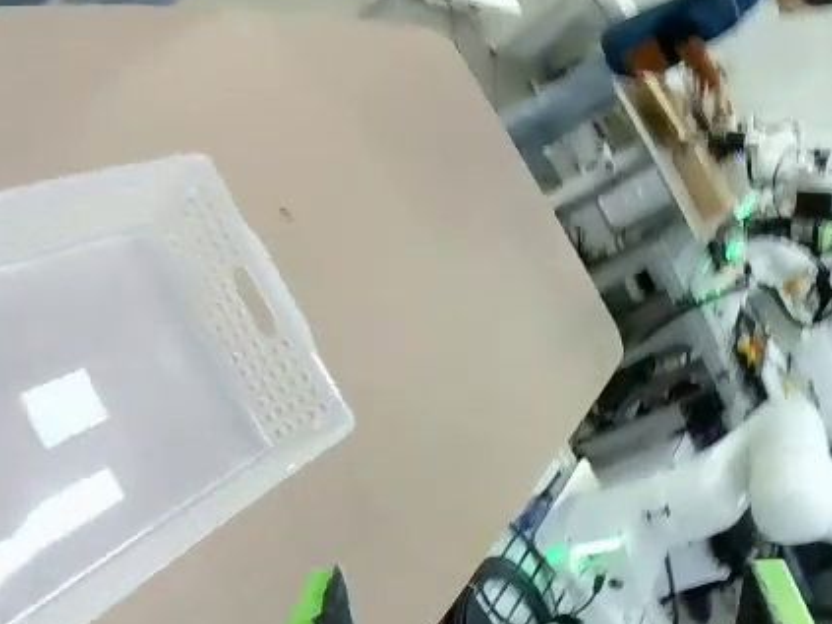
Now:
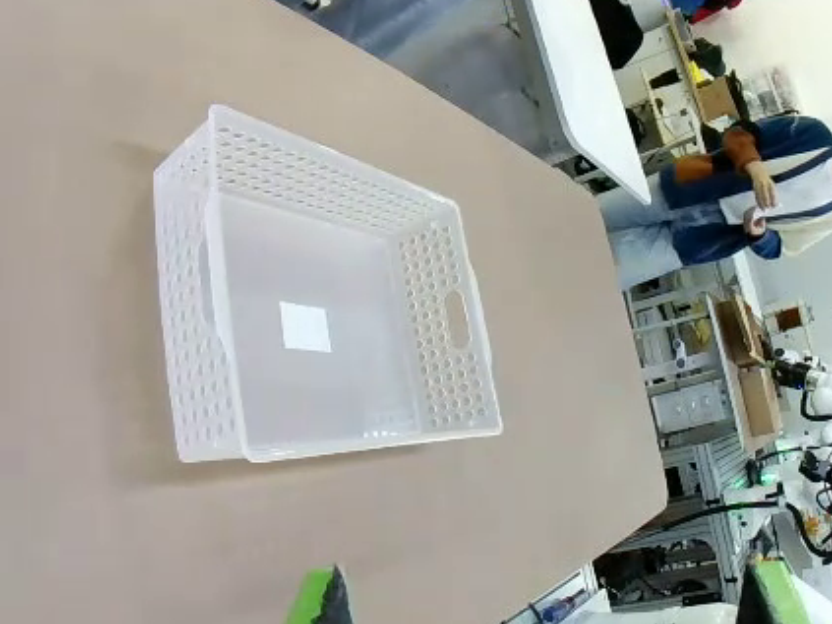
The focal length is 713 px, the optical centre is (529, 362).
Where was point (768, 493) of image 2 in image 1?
[736, 276]
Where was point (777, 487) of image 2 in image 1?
[744, 267]
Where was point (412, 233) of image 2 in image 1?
[171, 210]
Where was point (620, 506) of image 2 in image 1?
[566, 393]
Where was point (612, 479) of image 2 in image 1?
[546, 360]
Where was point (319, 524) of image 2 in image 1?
out of view
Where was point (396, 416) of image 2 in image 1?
[225, 447]
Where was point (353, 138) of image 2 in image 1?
[68, 122]
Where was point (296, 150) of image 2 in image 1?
out of view
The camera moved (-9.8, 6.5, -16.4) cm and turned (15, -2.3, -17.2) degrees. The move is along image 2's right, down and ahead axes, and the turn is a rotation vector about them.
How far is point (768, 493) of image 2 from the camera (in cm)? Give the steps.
Match in image 1: (736, 276)
Lens distortion: too large to triangulate
Depth by eye ≈ 249.9 cm
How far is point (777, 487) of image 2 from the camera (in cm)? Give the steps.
Match in image 1: (744, 267)
Lens distortion: too large to triangulate
Depth by eye ≈ 250.6 cm
